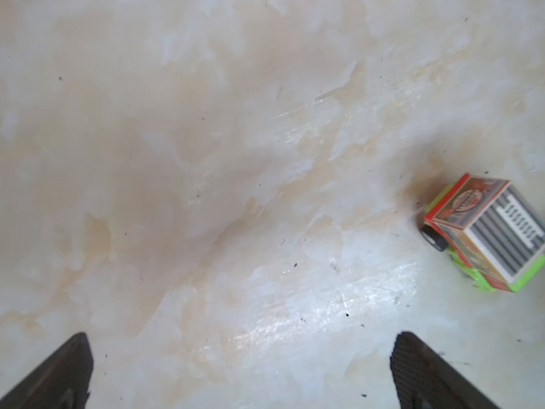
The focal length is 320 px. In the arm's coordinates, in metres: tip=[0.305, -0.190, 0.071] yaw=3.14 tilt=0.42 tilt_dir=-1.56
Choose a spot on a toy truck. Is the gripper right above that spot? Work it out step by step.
Toy truck: at (483, 224)
Where the gripper would land: (241, 269)
Error right in the image ~ 0.096 m
Error up in the image ~ 0.028 m
Image right, in the arm's axes = (cos(yaw), sin(yaw)) = (cos(3.14), sin(3.14)) = (-1.000, 0.002)
Image up, in the arm's axes = (-sin(yaw), cos(yaw)) = (-0.002, -1.000)
Move = error right * image right + error up * image up = 0.096 * (-1.000, 0.002) + 0.028 * (-0.002, -1.000) = (-0.096, -0.028) m
New position = tip + move = (0.305, -0.190) + (-0.096, -0.028) = (0.209, -0.218) m
Distance to move = sqrt((-0.096)**2 + (-0.028)**2) = 0.100 m
Lined up (within 0.02 m)? 0.100 >= 0.02, so no
